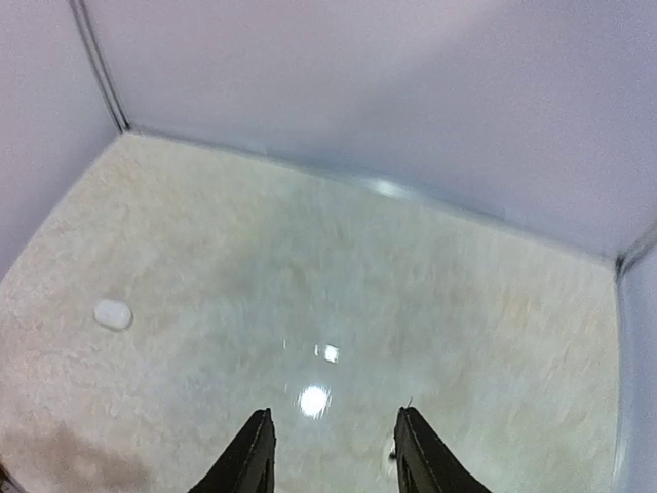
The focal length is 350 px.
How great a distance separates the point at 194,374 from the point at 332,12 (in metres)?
0.528

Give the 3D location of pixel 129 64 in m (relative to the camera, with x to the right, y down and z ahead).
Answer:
(-0.430, -0.388, 0.598)

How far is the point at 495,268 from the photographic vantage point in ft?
1.668

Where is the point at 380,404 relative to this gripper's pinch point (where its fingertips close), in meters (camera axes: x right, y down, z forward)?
(0.061, 0.143, 0.306)

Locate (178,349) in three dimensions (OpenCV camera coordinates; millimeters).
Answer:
(-208, 143, 435)

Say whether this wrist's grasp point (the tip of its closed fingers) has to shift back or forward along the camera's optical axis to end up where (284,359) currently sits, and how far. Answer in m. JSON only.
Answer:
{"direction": "forward", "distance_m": 0.339}

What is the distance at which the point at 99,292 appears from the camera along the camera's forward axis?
48.1cm

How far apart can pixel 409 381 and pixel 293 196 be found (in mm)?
350

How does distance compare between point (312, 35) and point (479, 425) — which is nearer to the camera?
point (479, 425)

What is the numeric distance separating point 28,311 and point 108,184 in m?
0.305

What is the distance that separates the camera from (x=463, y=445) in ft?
1.195

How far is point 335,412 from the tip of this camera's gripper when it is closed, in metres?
0.336

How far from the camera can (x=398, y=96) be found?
1.621 ft

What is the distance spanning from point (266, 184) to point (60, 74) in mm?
524

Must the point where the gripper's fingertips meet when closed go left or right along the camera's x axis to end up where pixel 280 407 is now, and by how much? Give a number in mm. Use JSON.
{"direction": "left", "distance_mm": 62}

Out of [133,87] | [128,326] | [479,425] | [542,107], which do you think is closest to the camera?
[479,425]

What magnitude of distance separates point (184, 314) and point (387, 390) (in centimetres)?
29.7

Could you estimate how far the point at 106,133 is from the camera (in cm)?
70.6

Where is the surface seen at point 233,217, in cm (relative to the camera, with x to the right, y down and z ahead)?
(-16.0, -4.6, 56.6)

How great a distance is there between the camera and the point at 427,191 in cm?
60.1

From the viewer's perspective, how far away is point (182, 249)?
0.530 metres

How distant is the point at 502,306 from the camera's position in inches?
18.57

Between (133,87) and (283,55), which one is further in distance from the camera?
(133,87)

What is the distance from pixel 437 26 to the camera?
1.262 ft

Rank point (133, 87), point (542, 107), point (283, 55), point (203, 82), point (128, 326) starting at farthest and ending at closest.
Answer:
point (133, 87)
point (203, 82)
point (283, 55)
point (128, 326)
point (542, 107)

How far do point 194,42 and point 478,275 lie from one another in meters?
0.621

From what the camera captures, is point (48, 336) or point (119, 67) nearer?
point (48, 336)
